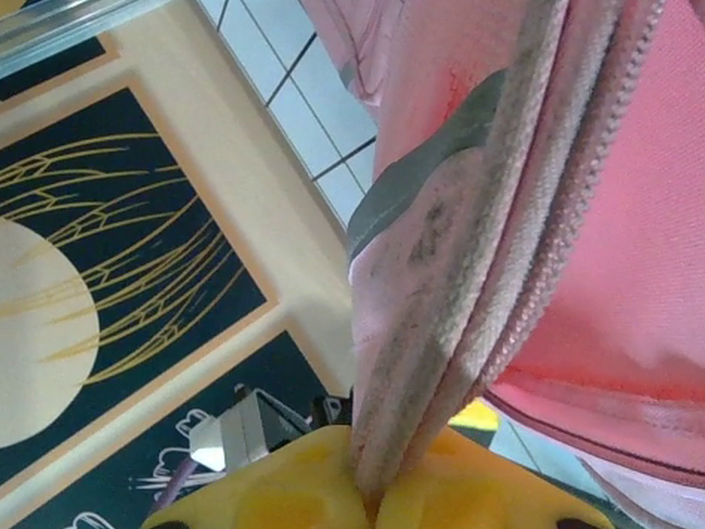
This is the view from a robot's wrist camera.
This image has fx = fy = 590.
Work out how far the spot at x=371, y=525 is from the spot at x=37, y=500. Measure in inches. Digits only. 27.8
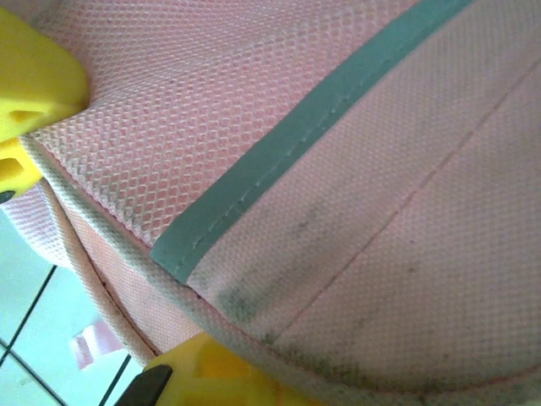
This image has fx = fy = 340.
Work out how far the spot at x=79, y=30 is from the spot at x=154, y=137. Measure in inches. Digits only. 1.5
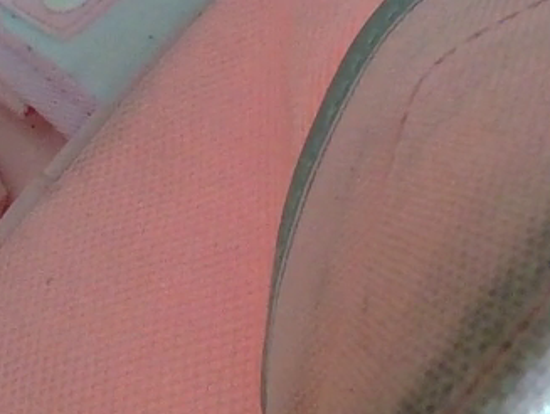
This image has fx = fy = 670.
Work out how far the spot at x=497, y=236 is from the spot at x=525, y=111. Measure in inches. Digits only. 0.6
